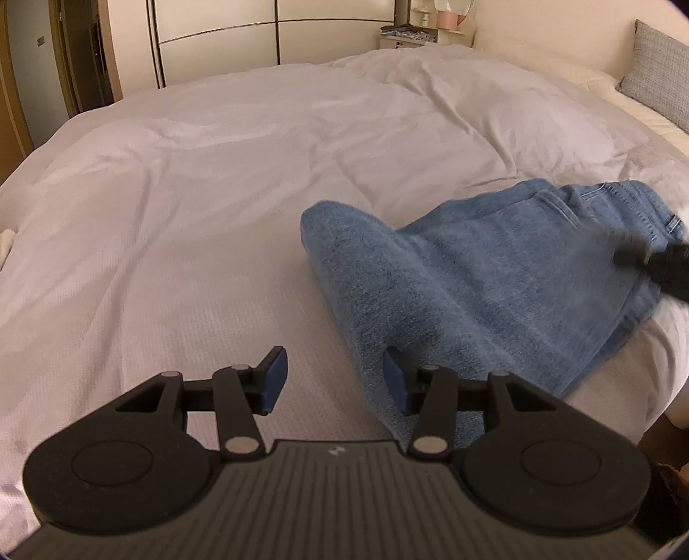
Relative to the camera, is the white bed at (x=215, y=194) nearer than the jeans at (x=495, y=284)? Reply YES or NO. NO
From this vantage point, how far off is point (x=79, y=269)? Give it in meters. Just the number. 0.27
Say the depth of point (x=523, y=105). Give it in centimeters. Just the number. 52
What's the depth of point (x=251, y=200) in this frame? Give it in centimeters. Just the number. 36
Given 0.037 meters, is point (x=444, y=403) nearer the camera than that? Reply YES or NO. NO
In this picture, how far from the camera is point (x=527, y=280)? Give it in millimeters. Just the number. 230
